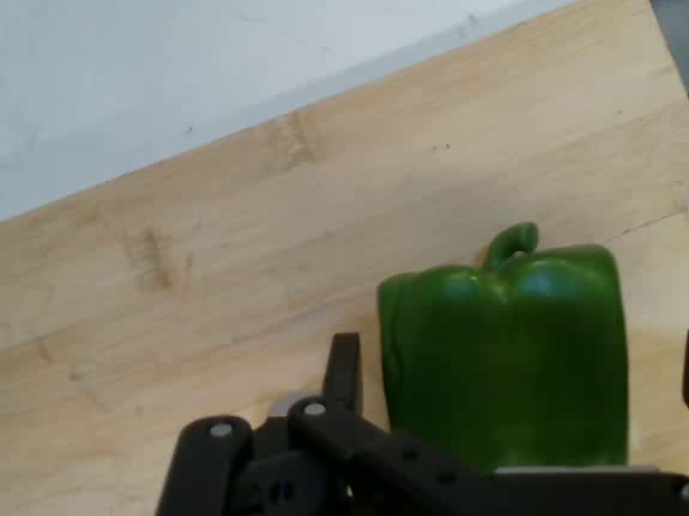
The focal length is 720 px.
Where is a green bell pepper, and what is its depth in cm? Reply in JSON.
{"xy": [507, 354], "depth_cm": 18.5}
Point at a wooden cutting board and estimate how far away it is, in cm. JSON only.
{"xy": [182, 291], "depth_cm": 24.7}
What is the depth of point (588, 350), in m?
0.18
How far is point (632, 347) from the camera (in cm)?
22.4
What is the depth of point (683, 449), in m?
0.22
